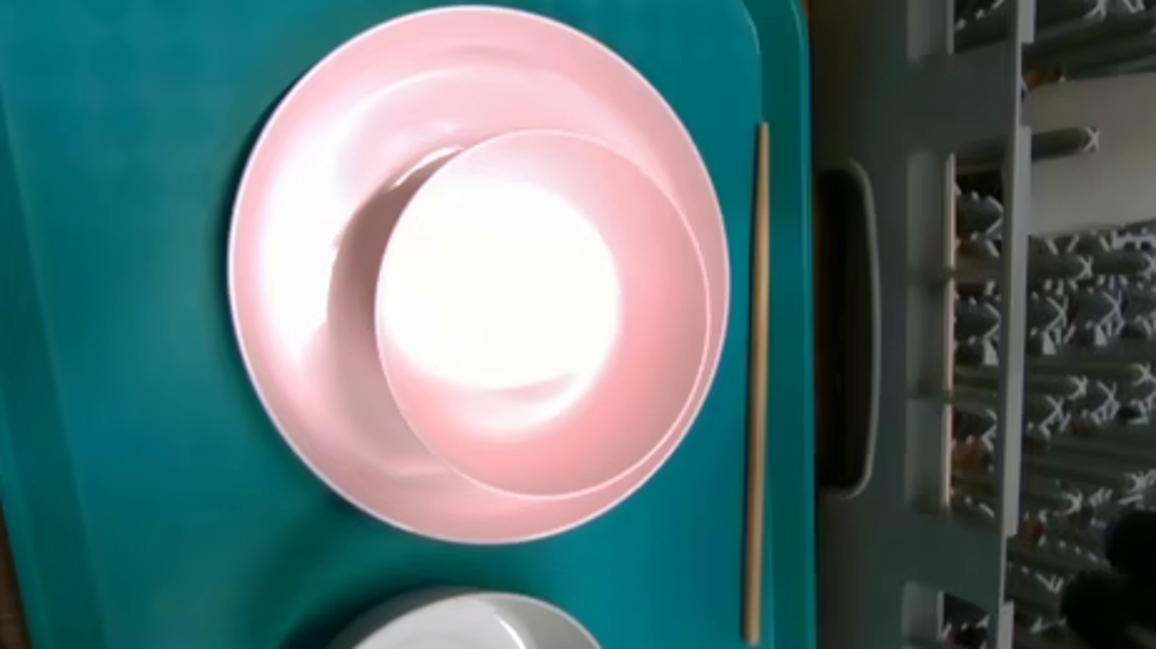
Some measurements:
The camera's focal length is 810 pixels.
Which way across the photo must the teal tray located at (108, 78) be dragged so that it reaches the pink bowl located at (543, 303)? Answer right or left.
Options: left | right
right
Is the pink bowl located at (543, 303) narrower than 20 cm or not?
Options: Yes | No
Yes
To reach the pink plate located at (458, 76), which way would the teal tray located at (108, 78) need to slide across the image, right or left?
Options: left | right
right
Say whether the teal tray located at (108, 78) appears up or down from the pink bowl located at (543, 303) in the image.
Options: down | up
up
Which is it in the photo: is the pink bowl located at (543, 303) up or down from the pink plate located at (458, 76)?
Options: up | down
down
